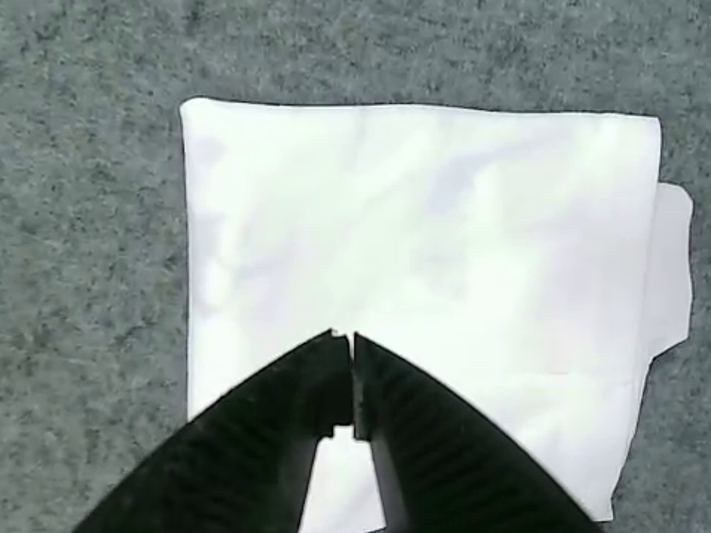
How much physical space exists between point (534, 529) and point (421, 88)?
18.2cm

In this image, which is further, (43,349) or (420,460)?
(43,349)

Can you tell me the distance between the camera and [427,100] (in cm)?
23.9

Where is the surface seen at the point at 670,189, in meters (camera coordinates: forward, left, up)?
(0.233, -0.111, 0.027)

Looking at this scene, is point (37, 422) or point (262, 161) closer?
point (262, 161)

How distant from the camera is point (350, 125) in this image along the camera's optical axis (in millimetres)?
215

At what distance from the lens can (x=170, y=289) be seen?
0.238 meters

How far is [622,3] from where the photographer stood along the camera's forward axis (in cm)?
24.1

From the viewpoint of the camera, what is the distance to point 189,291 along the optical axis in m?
0.238

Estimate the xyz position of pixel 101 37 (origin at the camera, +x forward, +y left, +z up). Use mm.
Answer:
(227, 83, 75)

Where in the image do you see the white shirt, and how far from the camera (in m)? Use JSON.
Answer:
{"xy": [429, 256], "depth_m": 0.221}

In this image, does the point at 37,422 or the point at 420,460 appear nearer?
the point at 420,460

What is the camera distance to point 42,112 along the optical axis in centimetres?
22.8

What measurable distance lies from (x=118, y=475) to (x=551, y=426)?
0.152 metres

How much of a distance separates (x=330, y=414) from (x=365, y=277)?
0.098m

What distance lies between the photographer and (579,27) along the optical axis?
0.790 feet

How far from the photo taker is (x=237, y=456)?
10.0 cm

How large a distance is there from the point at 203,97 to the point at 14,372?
11.3cm
